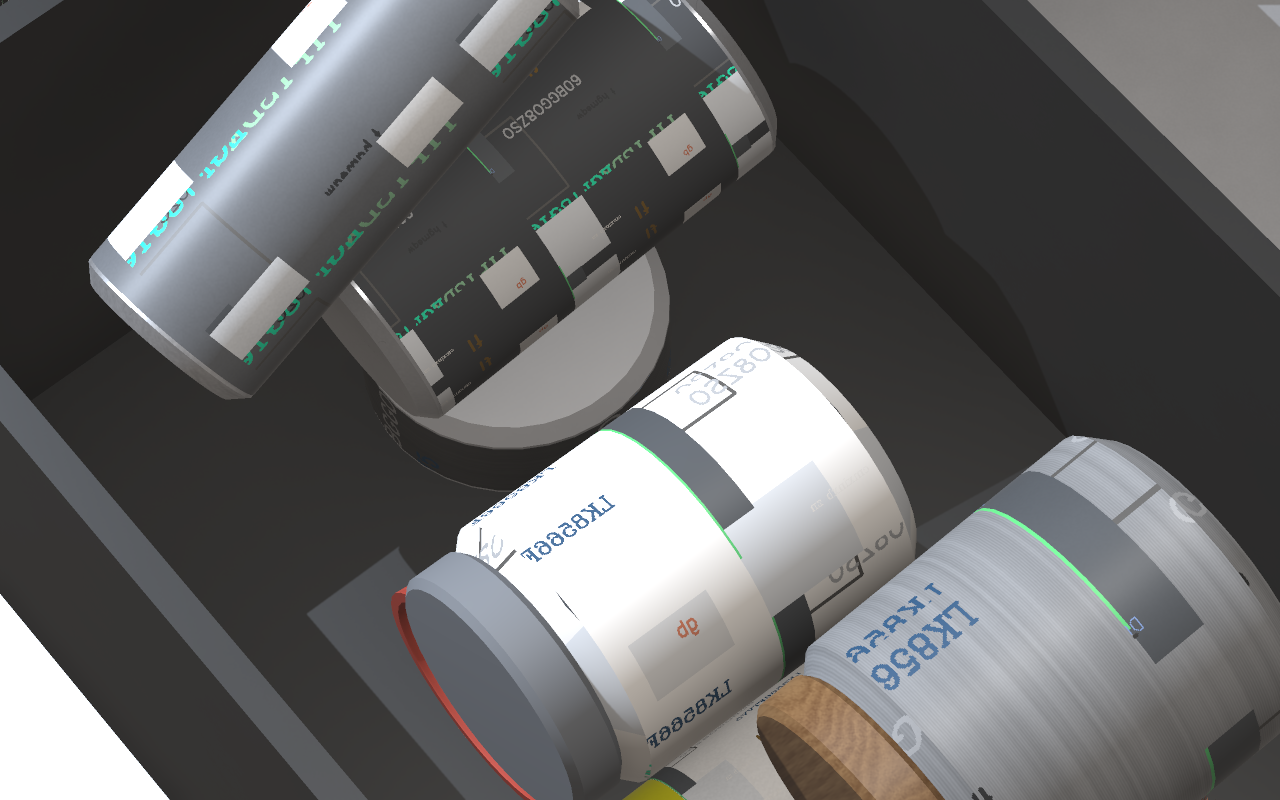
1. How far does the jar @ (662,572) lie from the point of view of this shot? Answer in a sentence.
The z-distance from the camera to the jar @ (662,572) is 42.4 in.
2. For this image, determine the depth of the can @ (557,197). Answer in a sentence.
The distance between the lens and the can @ (557,197) is 45.9 in.
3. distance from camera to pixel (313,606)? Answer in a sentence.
In this image, the depth of pixel (313,606) is roughly 48.3 in.
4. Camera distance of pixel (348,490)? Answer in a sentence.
The z-distance from the camera to pixel (348,490) is 48.9 in.
